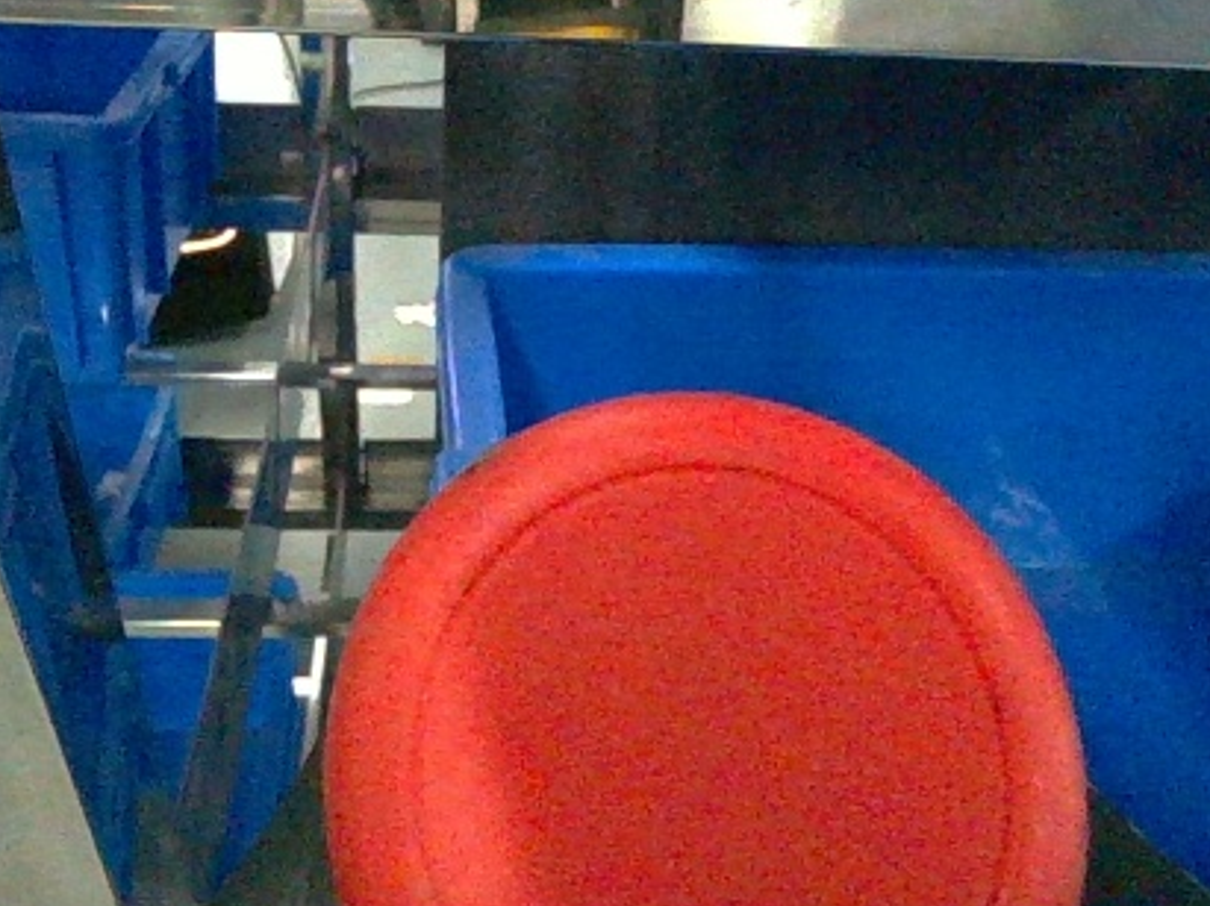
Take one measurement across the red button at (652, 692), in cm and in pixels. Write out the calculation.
True span ≈ 4.0 cm
Edge pixels: (334, 692), (1070, 692)
Span in pixels = 1070 − 334 = 736 px
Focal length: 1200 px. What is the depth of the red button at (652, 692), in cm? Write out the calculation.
Depth = focal length × true span ÷ span in pixels = 1200 × 4.0 ÷ 736 = 6.5 cm
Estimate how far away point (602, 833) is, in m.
0.062
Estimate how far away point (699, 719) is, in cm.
6.4
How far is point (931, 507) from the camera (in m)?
0.066
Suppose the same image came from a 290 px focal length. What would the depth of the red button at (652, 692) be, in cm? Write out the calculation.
Depth = focal length × true span ÷ span in pixels = 290 × 4.0 ÷ 736 = 1.6 cm
